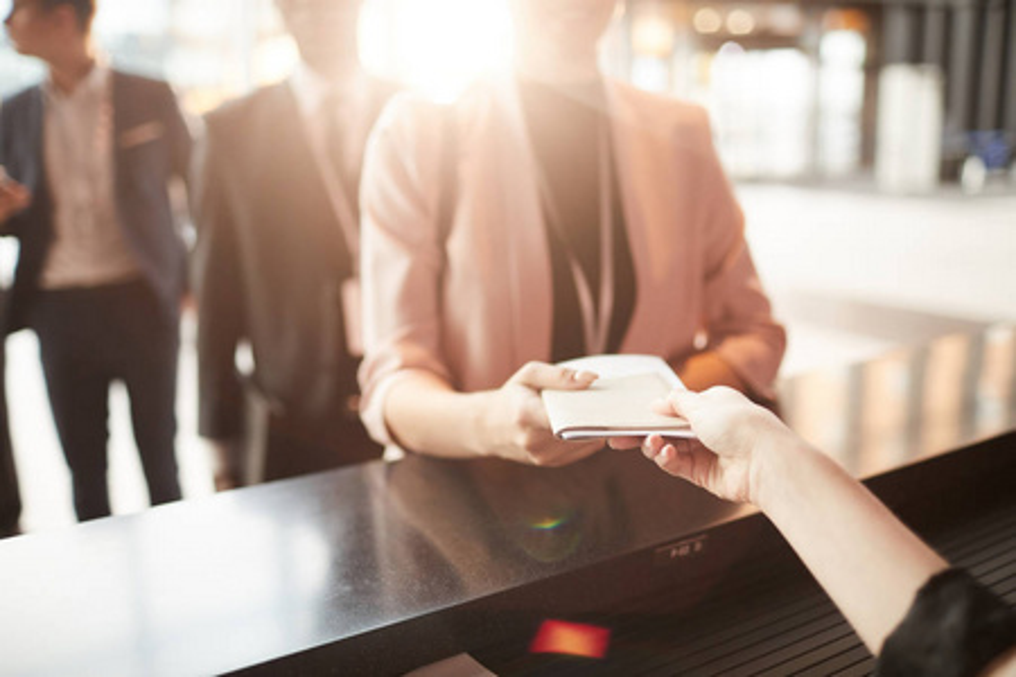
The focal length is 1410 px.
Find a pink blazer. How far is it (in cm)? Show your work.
Position in the image: (513, 251)
Edge pixels: (364, 247), (748, 251)
Apparent span = √((748 − 364)² + (251 − 247)²) = 384 px
Physical span ≈ 51.4 cm
Distance from the camera = focal length × physical span ÷ apparent span = 1410 × 51.4 ÷ 384 = 188.7 cm
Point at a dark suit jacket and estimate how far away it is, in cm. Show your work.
Position in the image: (269, 267)
Edge pixels: (260, 91), (278, 411)
Apparent span = √((278 − 260)² + (411 − 91)²) = 321 px
Physical span ≈ 56.5 cm
Distance from the camera = focal length × physical span ÷ apparent span = 1410 × 56.5 ÷ 321 = 248.2 cm
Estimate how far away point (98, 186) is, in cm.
286.0
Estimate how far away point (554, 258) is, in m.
1.900
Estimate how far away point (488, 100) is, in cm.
189.9
